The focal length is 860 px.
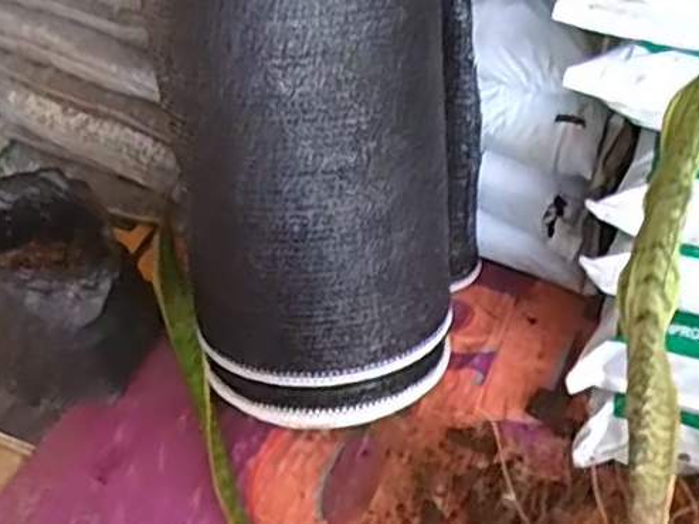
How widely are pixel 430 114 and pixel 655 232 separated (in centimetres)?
34.2

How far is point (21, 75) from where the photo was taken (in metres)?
1.05

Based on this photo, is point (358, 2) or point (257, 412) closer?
point (358, 2)

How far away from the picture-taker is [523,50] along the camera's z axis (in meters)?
0.87

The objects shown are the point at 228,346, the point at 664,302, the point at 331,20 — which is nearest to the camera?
the point at 664,302

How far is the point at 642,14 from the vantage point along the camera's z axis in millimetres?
667

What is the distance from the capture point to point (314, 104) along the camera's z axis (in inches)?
26.67

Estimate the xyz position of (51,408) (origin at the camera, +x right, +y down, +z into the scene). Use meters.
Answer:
(-0.324, 0.160, 0.932)

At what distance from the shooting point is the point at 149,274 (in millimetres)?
1020

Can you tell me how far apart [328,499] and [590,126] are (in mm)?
467

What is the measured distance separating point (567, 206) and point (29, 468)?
0.64 meters

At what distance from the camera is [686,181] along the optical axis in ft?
1.49

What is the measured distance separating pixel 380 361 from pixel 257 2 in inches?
13.37

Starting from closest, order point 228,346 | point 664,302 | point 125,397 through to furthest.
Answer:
1. point 664,302
2. point 228,346
3. point 125,397

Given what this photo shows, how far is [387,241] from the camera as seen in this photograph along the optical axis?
0.74m

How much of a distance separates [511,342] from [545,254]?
0.11 metres

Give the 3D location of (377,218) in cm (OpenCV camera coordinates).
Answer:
(2.4, -3.7, 73.1)

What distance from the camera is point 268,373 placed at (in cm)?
79.4

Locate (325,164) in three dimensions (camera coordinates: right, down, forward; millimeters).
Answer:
(-20, -79, 699)

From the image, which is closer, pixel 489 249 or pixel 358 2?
pixel 358 2

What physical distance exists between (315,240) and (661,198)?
33.4cm

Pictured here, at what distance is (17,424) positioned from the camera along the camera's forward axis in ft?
3.08

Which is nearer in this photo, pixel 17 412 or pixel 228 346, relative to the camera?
pixel 228 346
